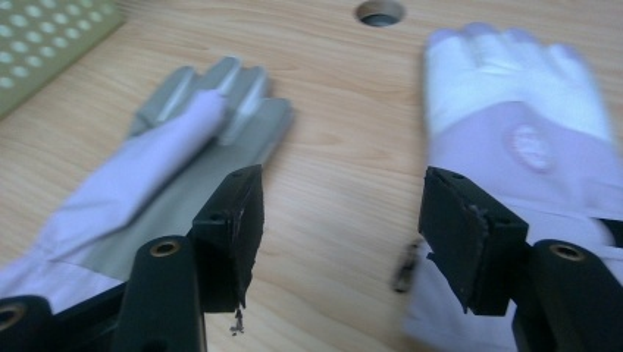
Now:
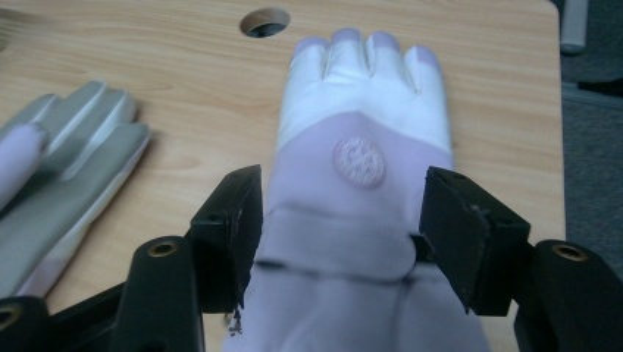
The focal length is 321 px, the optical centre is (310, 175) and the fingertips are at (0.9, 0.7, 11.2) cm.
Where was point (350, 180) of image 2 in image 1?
[525, 164]
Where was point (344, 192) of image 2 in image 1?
[522, 176]
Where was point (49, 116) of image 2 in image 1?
[192, 87]
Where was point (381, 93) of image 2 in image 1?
[539, 85]
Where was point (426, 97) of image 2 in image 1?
[583, 92]
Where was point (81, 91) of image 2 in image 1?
[219, 66]
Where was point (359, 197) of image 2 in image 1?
[536, 181]
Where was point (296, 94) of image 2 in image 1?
[447, 81]
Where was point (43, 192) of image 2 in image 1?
[209, 154]
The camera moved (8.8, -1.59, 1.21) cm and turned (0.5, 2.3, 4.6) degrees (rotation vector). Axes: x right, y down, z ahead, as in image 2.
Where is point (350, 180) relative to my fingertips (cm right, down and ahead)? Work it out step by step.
Same point in image 1: (525, 164)
Lens distortion: small
Corrected for the turn = (525, 164) rotated by (-0.5, -2.3, -4.6) degrees = (505, 151)
Disparity in x = 505 - 350 = 155 px
Pixels from centre = 505 - 310 = 195 px
Depth = (focal length * move right - pixels from centre * move ahead) / disparity = (321 * 8.8 - 195 * 1.21) / 155 = (2824.8 - 235.95) / 155 = 2588.85 / 155 = 16.7 cm
Right of the camera = (x - centre x) * depth / focal length = (350 - 310) * 16.7 / 321 = 2.1 cm
Down from the camera = (y - centre y) * depth / focal length = (180 - 175) * 16.7 / 321 = 0.3 cm
From the fingertips = (right, down, depth) - fingertips = (2.1, 0.3, 16.7) - (0.9, 0.7, 11.2) = (1.2, -0.4, 5.5) cm
Would the fingertips close on that exact spot? no
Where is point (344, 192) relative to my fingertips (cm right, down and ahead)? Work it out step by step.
Same point in image 1: (522, 176)
Lens distortion: small
Corrected for the turn = (522, 176) rotated by (-0.5, -2.3, -4.6) degrees = (503, 163)
Disparity in x = 503 - 344 = 159 px
Pixels from centre = 503 - 310 = 193 px
Depth = (focal length * move right - pixels from centre * move ahead) / disparity = (321 * 8.8 - 193 * 1.21) / 159 = (2824.8 - 233.53) / 159 = 2591.27 / 159 = 16.3 cm
Right of the camera = (x - centre x) * depth / focal length = (344 - 310) * 16.3 / 321 = 1.7 cm
Down from the camera = (y - centre y) * depth / focal length = (192 - 175) * 16.3 / 321 = 0.9 cm
From the fingertips = (right, down, depth) - fingertips = (1.7, 0.9, 16.3) - (0.9, 0.7, 11.2) = (0.8, 0.2, 5.1) cm
Would the fingertips close on that exact spot? no
